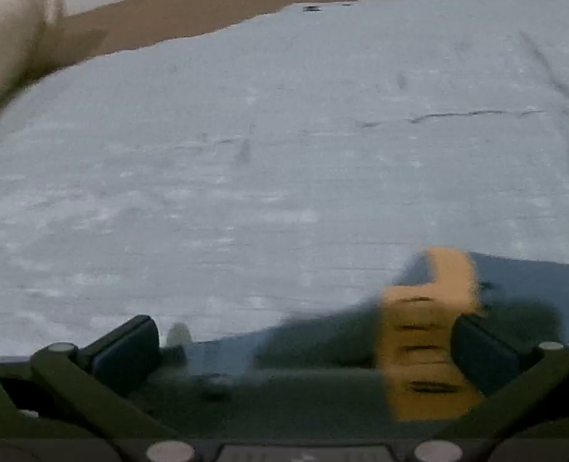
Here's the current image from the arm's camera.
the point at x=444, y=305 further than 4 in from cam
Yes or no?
yes

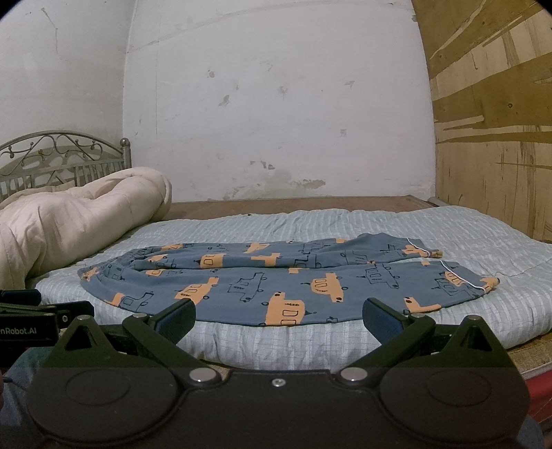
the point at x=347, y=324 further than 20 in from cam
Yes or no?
no

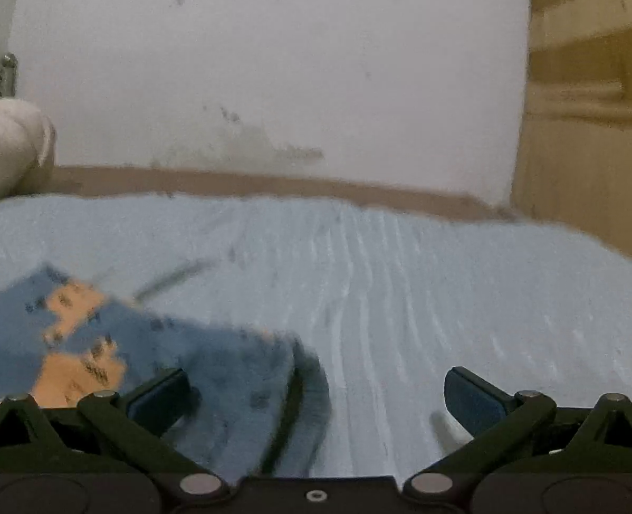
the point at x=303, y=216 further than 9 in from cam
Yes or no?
yes

